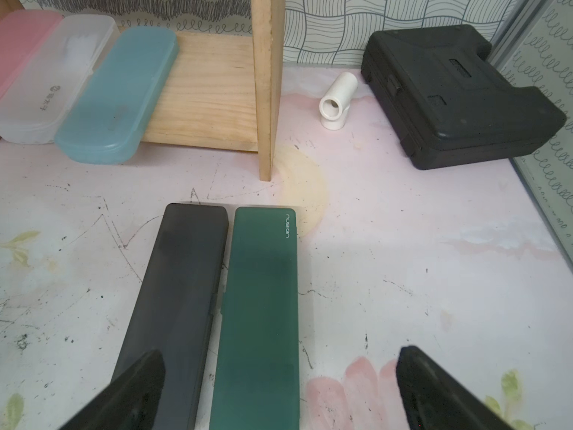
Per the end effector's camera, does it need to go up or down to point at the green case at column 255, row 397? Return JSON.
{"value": "down"}

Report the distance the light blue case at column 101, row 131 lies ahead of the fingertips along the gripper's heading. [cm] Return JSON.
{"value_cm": 19.5}

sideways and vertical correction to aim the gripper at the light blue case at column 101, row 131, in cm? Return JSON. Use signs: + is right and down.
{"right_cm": -17.8, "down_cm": -5.0}

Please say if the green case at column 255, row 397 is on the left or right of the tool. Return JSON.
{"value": "left"}

